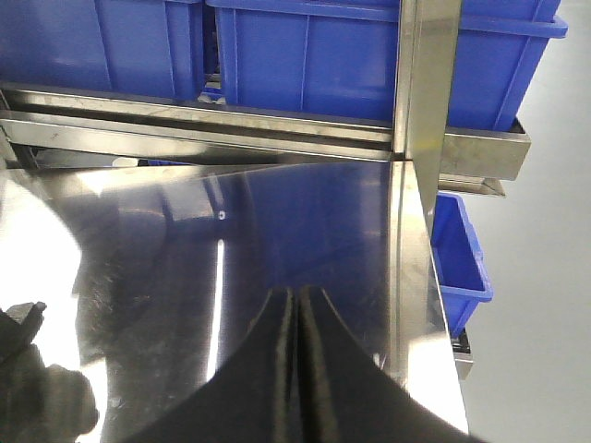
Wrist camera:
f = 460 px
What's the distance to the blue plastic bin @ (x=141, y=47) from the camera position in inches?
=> ~26.5 inches
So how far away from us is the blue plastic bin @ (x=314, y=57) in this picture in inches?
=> ~25.5 inches
